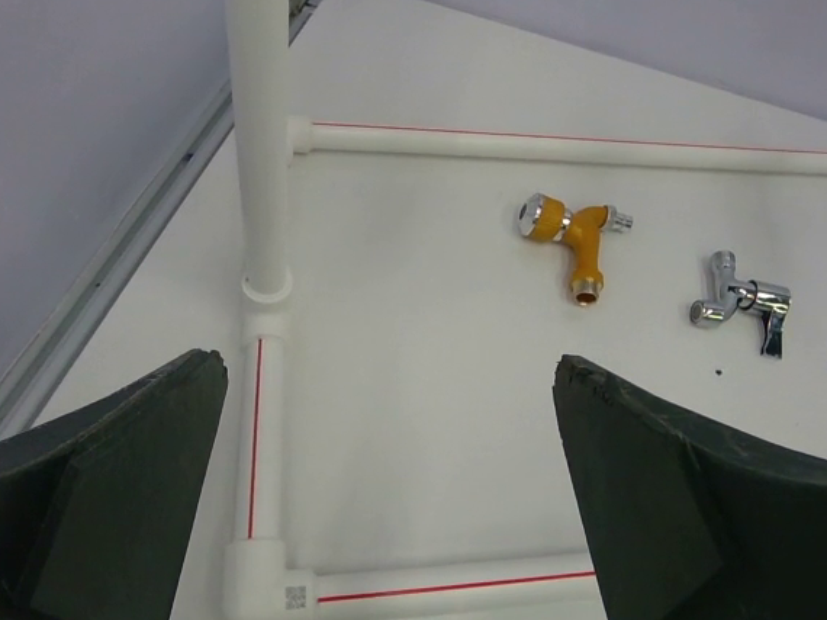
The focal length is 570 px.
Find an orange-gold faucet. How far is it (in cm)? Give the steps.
Pixel: (546, 219)
Endpoints: (518, 219), (596, 256)
Apparent size = sqrt((596 - 518)^2 + (256 - 219)^2) = 86 px
True size: about 7.4 cm
Distance = focal length * true size / apparent size = 570 * 7.4 / 86 = 49.0 cm
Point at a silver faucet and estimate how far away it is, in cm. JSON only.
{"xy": [768, 299], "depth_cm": 47.6}
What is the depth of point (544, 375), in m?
0.429
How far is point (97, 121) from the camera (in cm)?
43.4
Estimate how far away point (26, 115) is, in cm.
36.5
